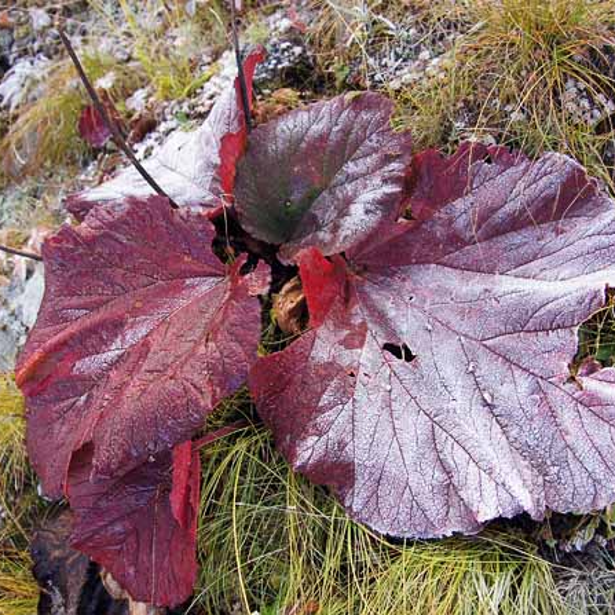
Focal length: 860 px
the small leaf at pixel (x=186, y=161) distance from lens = 0.552 metres
